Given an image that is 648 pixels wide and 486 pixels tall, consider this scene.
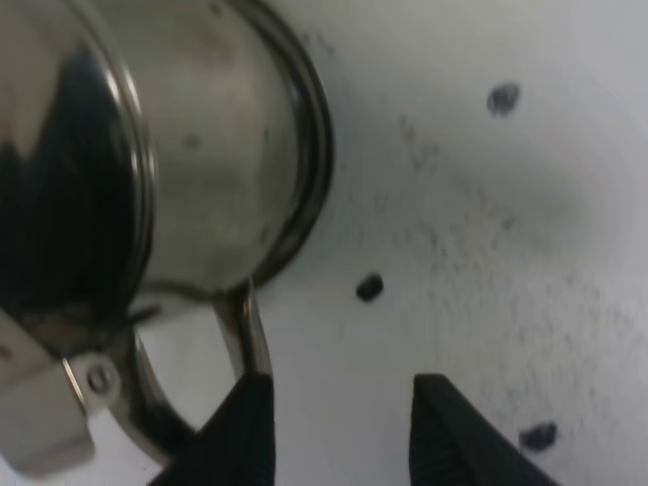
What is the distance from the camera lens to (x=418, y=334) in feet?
0.586

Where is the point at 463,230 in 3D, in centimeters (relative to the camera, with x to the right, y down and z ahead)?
(3.9, -0.2, 17.1)

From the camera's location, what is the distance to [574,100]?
158 millimetres

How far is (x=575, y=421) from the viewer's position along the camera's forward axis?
16.9 cm

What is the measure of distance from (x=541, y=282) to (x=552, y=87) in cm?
5.1

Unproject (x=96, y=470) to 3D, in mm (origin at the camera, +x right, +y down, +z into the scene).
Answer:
(-79, 81, 218)

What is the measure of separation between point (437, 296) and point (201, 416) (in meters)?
0.088

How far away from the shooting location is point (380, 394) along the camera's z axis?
18.4 cm

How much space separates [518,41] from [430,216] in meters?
0.050

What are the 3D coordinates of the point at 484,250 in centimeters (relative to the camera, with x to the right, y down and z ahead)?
(4.5, 0.3, 17.0)

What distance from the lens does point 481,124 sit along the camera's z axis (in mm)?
165

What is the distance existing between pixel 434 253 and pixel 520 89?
0.049m

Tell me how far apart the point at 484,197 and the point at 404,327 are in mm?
44

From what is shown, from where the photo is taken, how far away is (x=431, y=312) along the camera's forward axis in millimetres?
177

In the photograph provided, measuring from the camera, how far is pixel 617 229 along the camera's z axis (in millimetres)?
160

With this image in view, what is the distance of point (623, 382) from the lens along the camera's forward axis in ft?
0.539

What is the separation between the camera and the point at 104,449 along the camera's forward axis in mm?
216

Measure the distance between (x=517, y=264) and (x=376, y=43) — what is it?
7.2 cm
